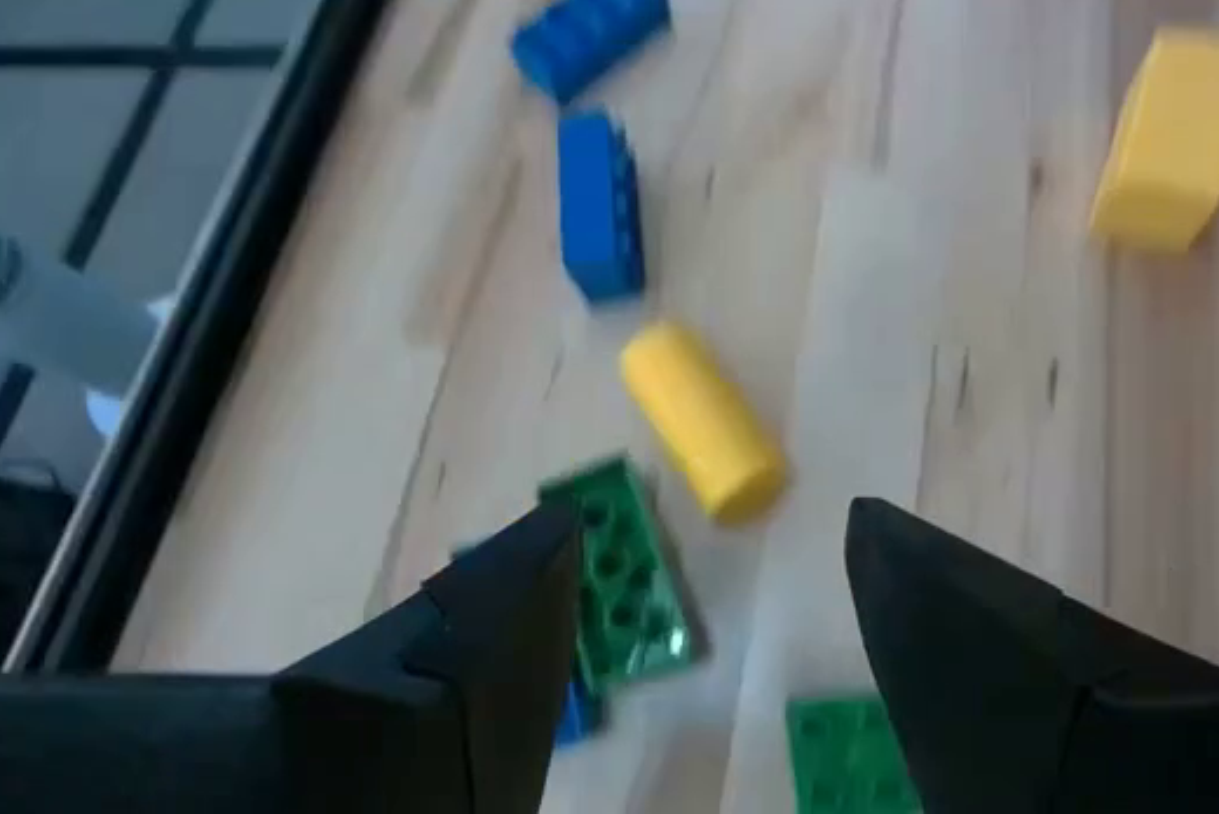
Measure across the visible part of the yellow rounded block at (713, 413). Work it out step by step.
Real span ≈ 3.0 cm
Edges: (664, 447), (742, 395)
Apparent span = sqrt((742 - 664)^2 + (447 - 395)^2) = 94 px
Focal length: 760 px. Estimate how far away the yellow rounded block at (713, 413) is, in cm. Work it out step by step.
Depth = focal length * real span / apparent span = 760 * 3.0 / 94 = 24.3 cm
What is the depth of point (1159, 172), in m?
0.23
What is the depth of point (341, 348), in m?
0.31
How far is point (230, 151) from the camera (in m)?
1.71
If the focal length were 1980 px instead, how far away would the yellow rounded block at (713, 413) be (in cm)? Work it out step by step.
Depth = focal length * real span / apparent span = 1980 * 3.0 / 94 = 63.2 cm
